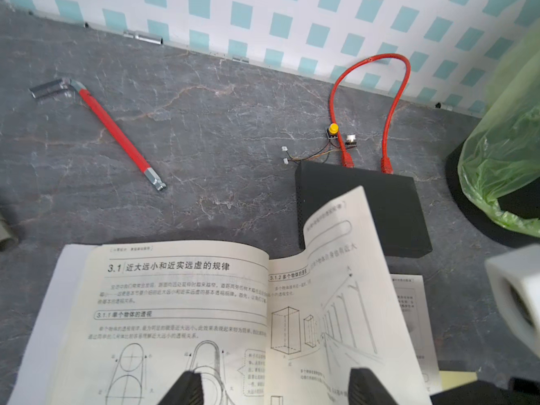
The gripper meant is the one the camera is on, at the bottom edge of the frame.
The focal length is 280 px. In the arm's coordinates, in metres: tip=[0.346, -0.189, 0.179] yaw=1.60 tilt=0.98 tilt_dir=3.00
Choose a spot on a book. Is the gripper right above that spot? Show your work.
Book: at (149, 311)
Where the gripper would land: (226, 388)
Offset right in the picture ≈ -0.072 m
Offset up in the picture ≈ 0.057 m
Picture right, in the arm's axes = (cos(yaw), sin(yaw)) = (cos(1.60), sin(1.60)) = (-0.029, 1.000)
Picture up, in the arm's axes = (-sin(yaw), cos(yaw)) = (-1.000, -0.029)
Move = offset right × picture right + offset up × picture up = -0.072 × (-0.029, 1.000) + 0.057 × (-1.000, -0.029) = (-0.055, -0.074) m
Target = tip + move = (0.346, -0.189) + (-0.055, -0.074) = (0.291, -0.263) m
Length of the move = √((-0.055)² + (-0.074)²) = 0.092 m
Lined up (within 0.02 m)? 0.092 ≥ 0.02, so no
